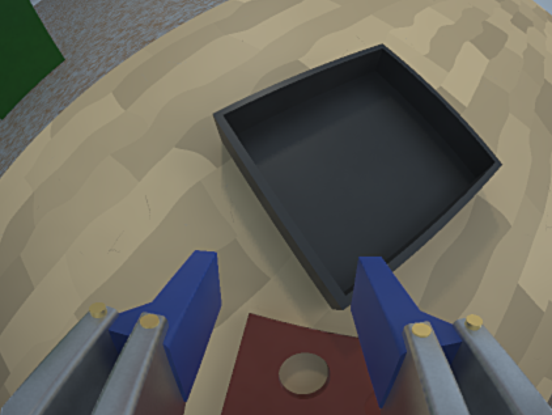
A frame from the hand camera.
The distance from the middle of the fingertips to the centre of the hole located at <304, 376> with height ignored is 2in.
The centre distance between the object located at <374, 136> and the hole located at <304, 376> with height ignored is 6in.
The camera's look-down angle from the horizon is 70°.
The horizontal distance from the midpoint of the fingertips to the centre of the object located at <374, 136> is 5in.
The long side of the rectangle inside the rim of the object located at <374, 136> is 6in.
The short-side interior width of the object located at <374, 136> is 6in.
